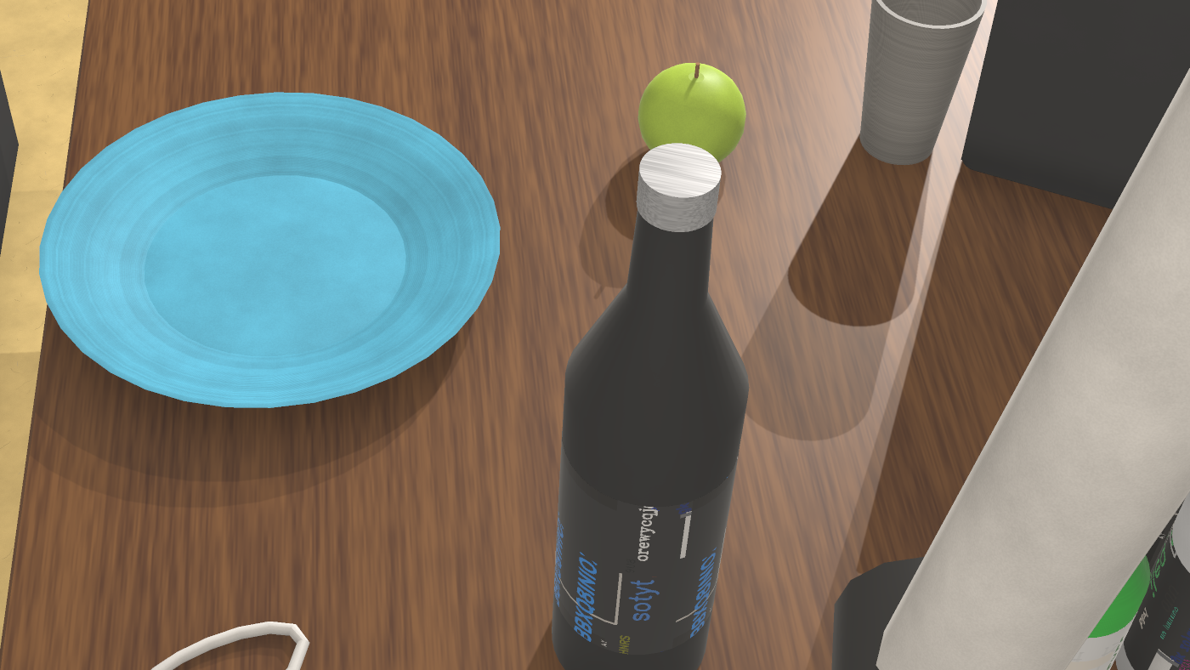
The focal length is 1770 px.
Of the cup at pixel [913, 73] and the bottle at pixel [650, 441], the lower depth value goes to the bottle.
The camera sees the plate at pixel [269, 250] at a depth of 103.0 cm.
The estimated depth of the point at [477, 259] from the camera is 101.0 cm.
The actual distance between the bottle at pixel [650, 441] and the plate at pixel [269, 250] is close to 40.0 cm.
The point at [767, 631] appears at a camera distance of 87.0 cm.
The picture puts the point at [705, 440] at a depth of 70.7 cm.
